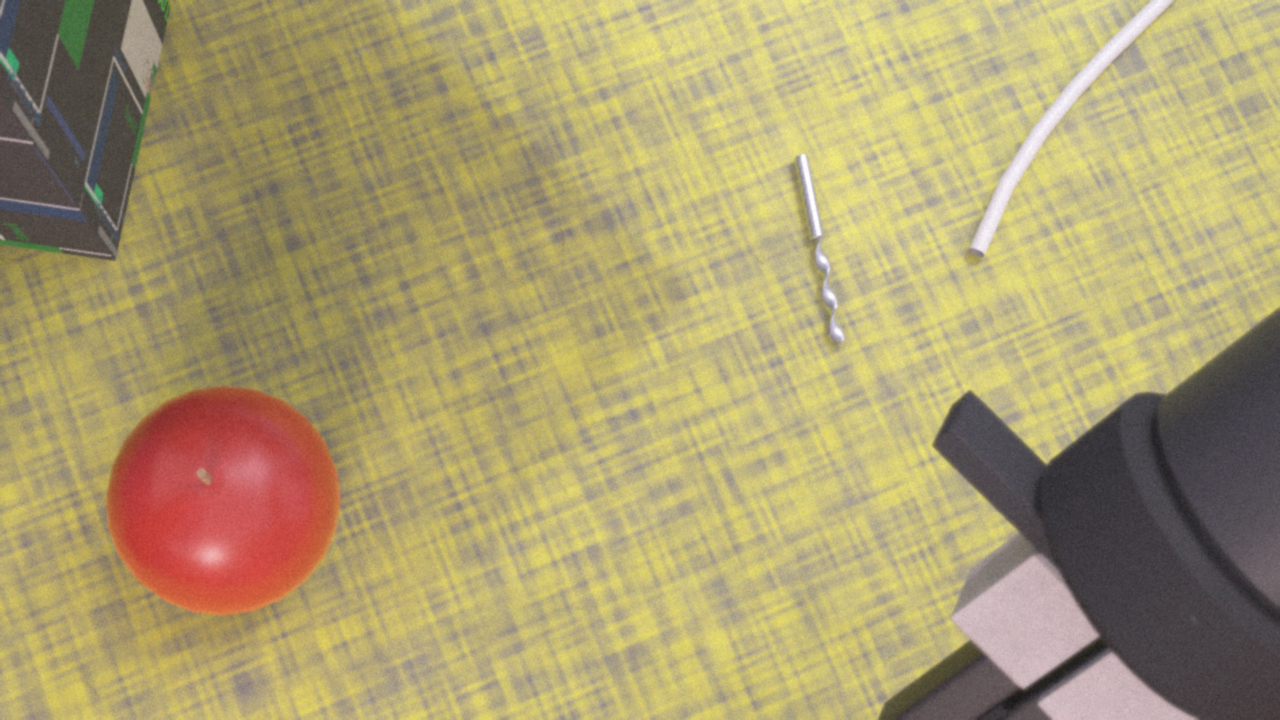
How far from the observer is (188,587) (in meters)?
0.48

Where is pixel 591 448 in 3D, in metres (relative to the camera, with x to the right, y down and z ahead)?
(-0.015, 0.028, 0.550)

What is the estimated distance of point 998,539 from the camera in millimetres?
553

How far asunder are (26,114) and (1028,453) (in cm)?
26.6

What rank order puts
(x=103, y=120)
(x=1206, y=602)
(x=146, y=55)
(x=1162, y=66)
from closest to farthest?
(x=1206, y=602) < (x=103, y=120) < (x=146, y=55) < (x=1162, y=66)

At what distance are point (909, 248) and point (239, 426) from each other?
0.737 ft

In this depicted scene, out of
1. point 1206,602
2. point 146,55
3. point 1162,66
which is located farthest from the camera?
point 1162,66

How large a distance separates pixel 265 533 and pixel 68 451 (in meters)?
0.09

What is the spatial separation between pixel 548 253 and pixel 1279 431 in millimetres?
302

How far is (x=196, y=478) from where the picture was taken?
0.48 metres

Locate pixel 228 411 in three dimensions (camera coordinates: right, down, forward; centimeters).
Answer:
(-11.5, 1.4, 48.9)

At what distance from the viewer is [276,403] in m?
0.50

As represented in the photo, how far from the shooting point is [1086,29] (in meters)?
0.60

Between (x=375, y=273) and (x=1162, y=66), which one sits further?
(x=1162, y=66)

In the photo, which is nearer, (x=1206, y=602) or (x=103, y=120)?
(x=1206, y=602)

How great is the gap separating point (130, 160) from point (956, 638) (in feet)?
0.98

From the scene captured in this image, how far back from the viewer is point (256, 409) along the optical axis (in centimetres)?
49.3

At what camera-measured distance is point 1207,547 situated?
12.31 inches

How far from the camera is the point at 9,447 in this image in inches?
21.14

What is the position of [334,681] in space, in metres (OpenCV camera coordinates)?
(-0.092, 0.096, 0.527)

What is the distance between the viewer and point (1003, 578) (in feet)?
1.14

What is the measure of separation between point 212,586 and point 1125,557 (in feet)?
0.87
